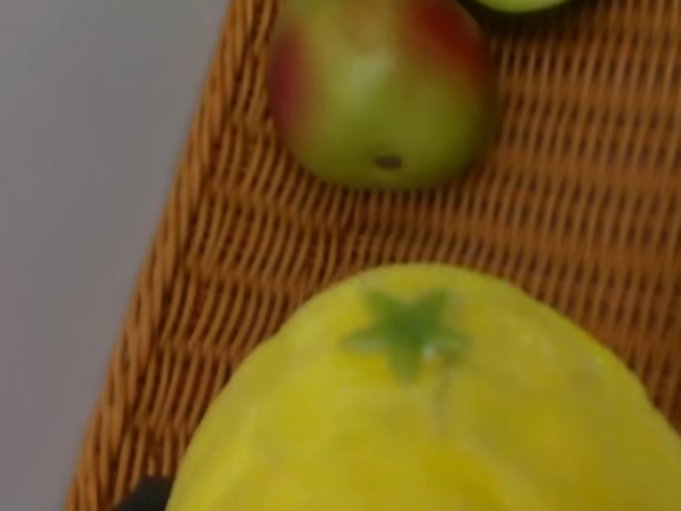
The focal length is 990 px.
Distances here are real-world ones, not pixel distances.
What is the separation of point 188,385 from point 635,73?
16.7cm

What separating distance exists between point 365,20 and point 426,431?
204mm

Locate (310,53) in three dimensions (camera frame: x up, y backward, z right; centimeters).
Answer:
(5.6, -27.6, -0.8)

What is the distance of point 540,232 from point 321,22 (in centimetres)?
9.1

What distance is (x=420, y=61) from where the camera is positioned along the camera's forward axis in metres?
0.271

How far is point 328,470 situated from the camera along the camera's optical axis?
0.270 feet

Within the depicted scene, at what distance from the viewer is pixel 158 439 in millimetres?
310

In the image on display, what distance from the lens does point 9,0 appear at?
256 millimetres

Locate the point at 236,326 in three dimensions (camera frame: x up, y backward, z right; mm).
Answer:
(-22, -318, -33)

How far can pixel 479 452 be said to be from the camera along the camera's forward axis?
8.2 cm

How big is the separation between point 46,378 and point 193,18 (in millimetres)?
118

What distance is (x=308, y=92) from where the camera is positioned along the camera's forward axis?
278 mm

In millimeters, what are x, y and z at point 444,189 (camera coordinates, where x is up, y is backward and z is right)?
(21, -319, 34)

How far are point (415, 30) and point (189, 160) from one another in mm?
85

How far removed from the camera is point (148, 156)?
309 millimetres

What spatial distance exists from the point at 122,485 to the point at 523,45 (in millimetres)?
185

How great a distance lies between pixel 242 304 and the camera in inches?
12.55

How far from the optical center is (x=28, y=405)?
0.935ft
